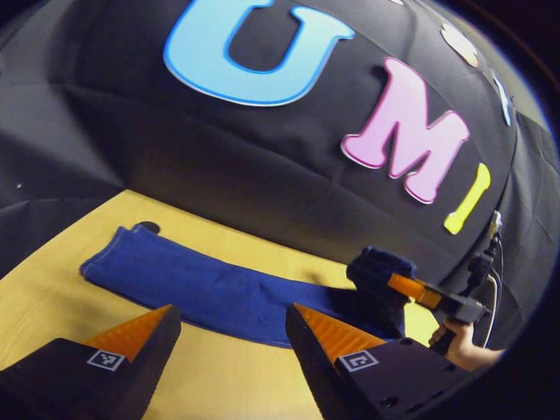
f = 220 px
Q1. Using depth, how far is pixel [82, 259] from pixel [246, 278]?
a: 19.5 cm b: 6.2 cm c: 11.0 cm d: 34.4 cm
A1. d: 34.4 cm

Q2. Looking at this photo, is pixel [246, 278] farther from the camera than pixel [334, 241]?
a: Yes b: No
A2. b: No

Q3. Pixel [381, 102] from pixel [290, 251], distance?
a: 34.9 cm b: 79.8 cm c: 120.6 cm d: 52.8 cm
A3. d: 52.8 cm

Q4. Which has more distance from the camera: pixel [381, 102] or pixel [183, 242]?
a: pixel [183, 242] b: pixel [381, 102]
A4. a: pixel [183, 242]

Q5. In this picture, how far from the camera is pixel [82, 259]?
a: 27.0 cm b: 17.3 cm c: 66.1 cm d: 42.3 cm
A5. a: 27.0 cm

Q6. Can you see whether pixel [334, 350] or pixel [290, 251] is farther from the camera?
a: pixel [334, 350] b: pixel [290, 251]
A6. b: pixel [290, 251]

